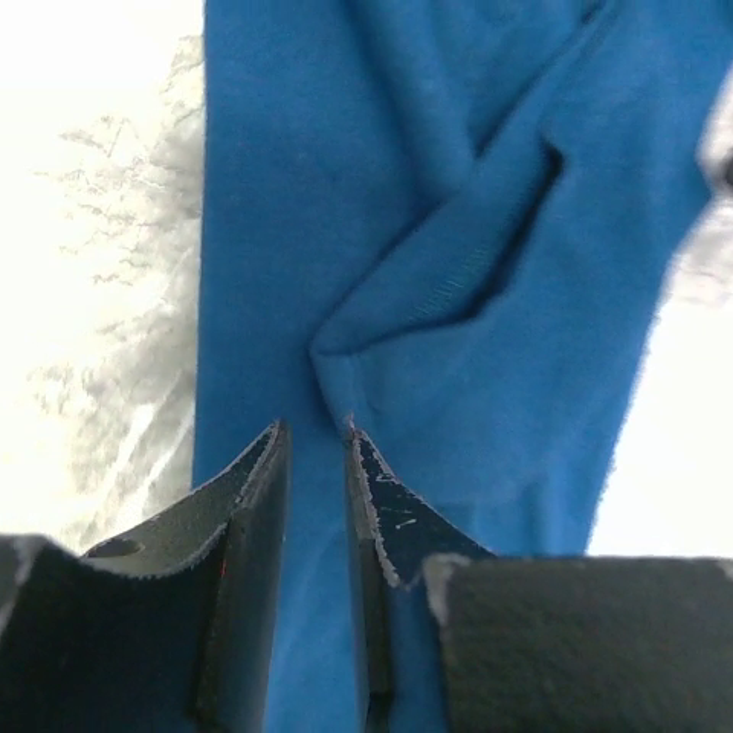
Input: What is the distance that the fingertips are from the blue cloth located at (455, 187)? (in cm) Round it. Just the number.
Output: 9
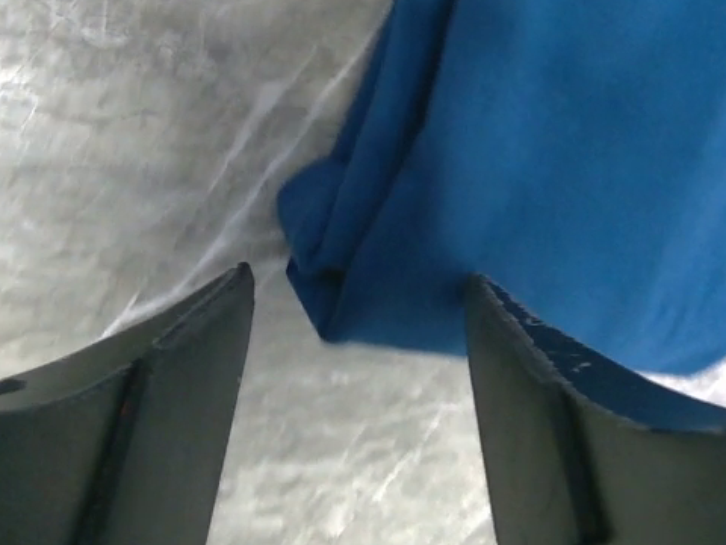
Input: What is the distance that the fingertips are from the blue cloth located at (605, 96)? (in cm) Round it. Just the number.
Output: 8
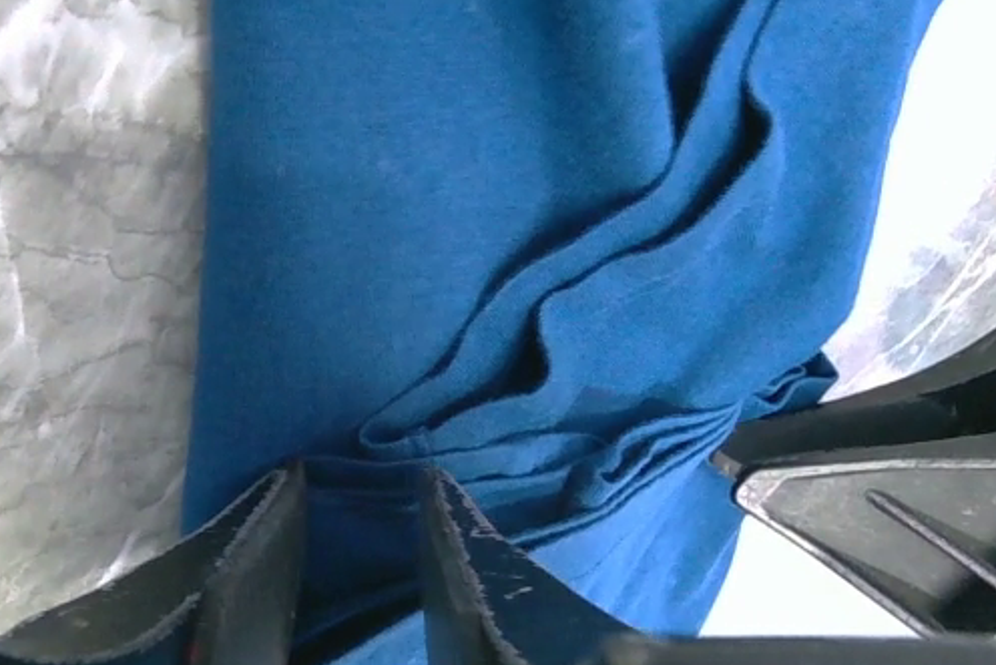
Input: What is the distance that the fingertips are from the blue cloth located at (545, 159)? (in cm) Round it. Just the number.
Output: 7
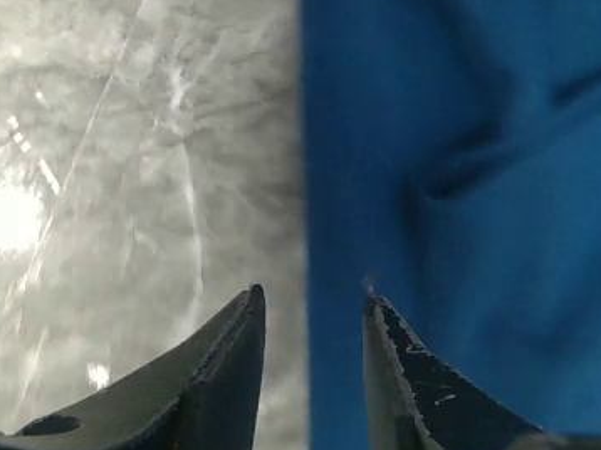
Input: What is the distance that the fingertips are from the navy cloth located at (581, 29)? (in cm) Round it. Just the number.
Output: 11
